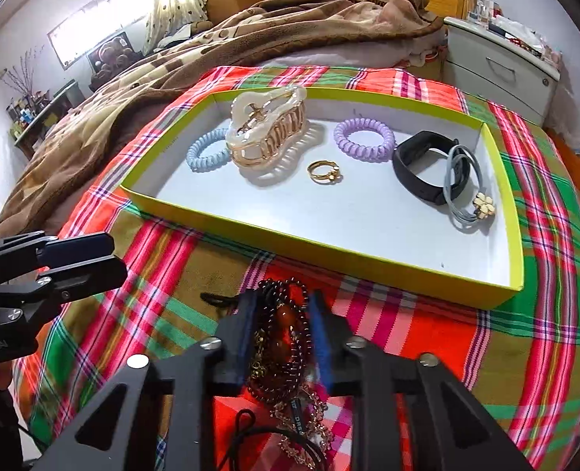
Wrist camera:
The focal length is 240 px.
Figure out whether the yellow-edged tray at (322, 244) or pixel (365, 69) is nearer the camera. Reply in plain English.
It looks like the yellow-edged tray at (322, 244) is nearer.
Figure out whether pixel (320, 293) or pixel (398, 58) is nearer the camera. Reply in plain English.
It looks like pixel (320, 293) is nearer.
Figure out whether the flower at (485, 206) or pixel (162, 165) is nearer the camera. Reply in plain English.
It looks like the flower at (485, 206) is nearer.
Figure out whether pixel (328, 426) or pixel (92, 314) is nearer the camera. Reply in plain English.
It looks like pixel (328, 426) is nearer.
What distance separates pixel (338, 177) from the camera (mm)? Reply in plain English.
Its depth is about 166 millimetres.
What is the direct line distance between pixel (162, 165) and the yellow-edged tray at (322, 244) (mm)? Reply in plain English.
About 180 millimetres.
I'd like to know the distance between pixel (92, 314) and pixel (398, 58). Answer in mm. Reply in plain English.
802 millimetres or so.
